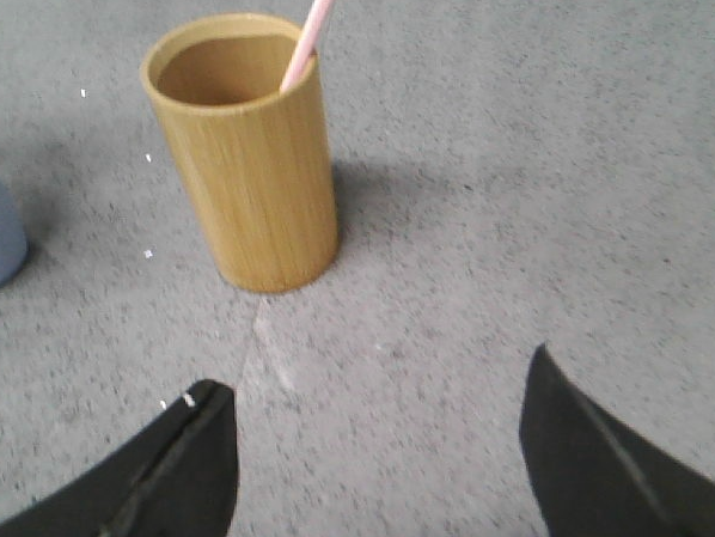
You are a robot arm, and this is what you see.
In this photo, of the point at (340, 410) and the point at (240, 145), the more distant one is the point at (340, 410).
In this photo, of the point at (316, 474) and the point at (422, 315), the more distant one is the point at (422, 315).
In this photo, of the point at (390, 524) and the point at (704, 115), the more distant one is the point at (704, 115).
The depth of the point at (437, 461) is 28.3 centimeters.
The 3D distance between the point at (422, 315) and the point at (704, 115) comes to 26.7 centimeters.
The straight-line distance between the point at (240, 145) and the point at (390, 524) is 18.2 centimeters.
